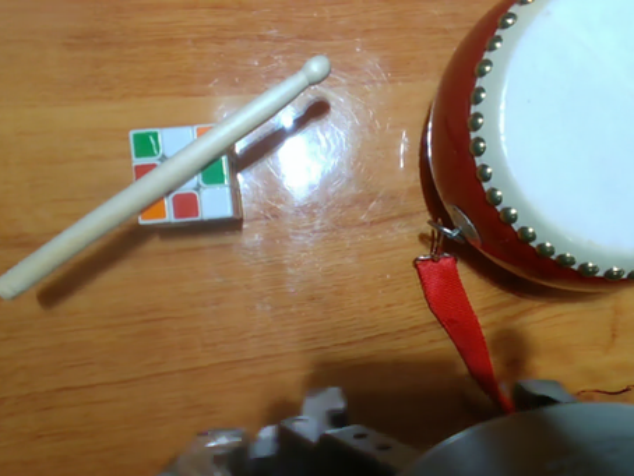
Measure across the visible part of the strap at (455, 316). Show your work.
True size ≈ 9.7 cm
Edge pixels: (433, 258), (484, 392)
Size in pixels = √((484 - 433)² + (392 - 258)²) = 143 px
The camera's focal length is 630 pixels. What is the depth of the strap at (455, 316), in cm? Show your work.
Depth = focal length × true size / size in pixels = 630 × 9.7 / 143 = 42.7 cm
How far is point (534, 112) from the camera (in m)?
0.31
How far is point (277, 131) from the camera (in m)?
0.42
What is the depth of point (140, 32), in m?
0.42
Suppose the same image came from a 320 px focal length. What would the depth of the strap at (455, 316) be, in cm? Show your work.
Depth = focal length × true size / size in pixels = 320 × 9.7 / 143 = 21.7 cm
